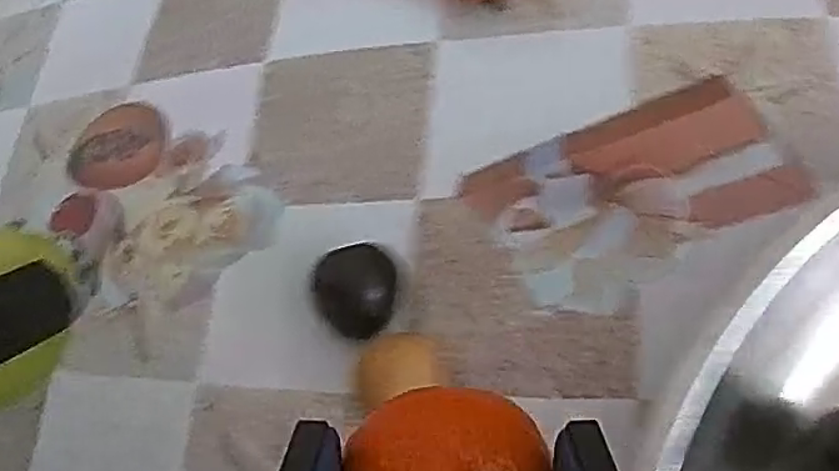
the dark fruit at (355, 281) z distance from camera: 212 mm
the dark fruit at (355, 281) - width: 25 mm
